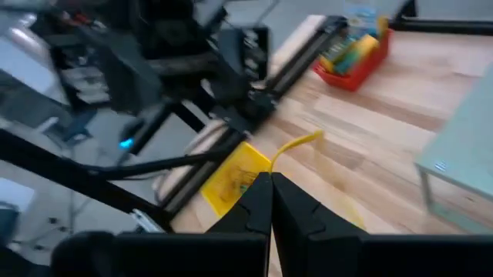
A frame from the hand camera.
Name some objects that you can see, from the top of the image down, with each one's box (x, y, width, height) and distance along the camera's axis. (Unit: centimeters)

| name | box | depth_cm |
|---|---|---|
| clear plastic bottle | [344, 0, 34, 39] | 52.6 |
| red plastic basket | [314, 29, 80, 63] | 53.5 |
| light green metal stand | [416, 67, 77, 167] | 26.1 |

